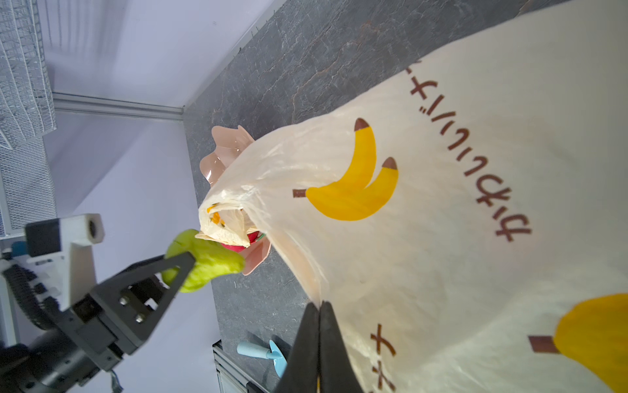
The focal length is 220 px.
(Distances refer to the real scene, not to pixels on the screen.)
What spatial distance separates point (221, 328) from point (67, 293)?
0.558 meters

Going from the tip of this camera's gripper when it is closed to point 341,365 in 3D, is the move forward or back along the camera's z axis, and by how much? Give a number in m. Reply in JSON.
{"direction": "back", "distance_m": 0.032}

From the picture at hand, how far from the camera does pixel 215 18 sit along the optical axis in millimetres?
402

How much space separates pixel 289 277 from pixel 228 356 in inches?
17.77

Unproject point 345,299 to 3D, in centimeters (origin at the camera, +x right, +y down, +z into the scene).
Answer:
(1.6, 5.8, 12.5)

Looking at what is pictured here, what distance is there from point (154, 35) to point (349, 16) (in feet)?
1.249

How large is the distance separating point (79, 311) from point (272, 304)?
32.2cm

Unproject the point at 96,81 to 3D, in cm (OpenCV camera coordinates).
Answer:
(-50.8, -23.4, 50.7)

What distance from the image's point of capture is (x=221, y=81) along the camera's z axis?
1.629 feet

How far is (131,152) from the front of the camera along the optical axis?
0.631 m

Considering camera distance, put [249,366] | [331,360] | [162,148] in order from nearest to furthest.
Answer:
[331,360] → [249,366] → [162,148]

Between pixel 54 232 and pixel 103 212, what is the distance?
0.477 m

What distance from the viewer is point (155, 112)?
0.657 m

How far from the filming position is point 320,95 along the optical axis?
318 mm

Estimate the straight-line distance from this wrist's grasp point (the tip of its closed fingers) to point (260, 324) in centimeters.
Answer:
50.0

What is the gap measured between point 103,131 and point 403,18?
0.754 meters

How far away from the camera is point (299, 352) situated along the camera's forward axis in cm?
6.6

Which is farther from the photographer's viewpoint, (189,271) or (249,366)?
(249,366)

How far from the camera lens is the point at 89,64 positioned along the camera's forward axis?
17.86 inches

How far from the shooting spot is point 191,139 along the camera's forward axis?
0.659m

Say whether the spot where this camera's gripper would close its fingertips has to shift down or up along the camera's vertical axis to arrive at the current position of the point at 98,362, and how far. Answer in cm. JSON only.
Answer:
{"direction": "down", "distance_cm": 9.2}

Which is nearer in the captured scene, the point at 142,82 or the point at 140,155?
the point at 142,82

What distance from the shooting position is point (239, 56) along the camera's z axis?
439mm

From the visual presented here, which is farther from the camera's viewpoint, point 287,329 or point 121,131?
point 121,131

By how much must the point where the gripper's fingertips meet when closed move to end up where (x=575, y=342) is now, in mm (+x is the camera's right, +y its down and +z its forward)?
(133, 22, 18)

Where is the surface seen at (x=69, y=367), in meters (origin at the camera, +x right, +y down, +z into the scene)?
(-0.227, 0.152, 0.202)

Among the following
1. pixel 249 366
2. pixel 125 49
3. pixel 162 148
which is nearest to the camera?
pixel 125 49
